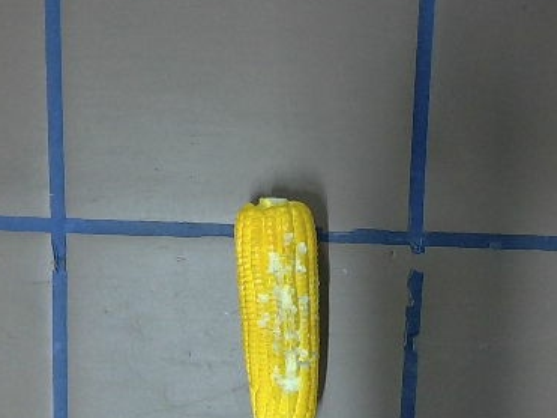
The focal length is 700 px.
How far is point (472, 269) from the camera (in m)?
0.464
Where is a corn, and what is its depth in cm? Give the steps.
Pixel: (276, 244)
Edge pixels: (243, 339), (318, 334)
Span in the image = √((318 − 243)² + (339 − 334)²) = 75 px
Physical span ≈ 4.6 cm
Distance = focal length × physical span ÷ span in the image = 700 × 4.6 ÷ 75 = 42.9 cm
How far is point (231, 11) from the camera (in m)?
0.442
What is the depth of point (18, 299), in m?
0.468
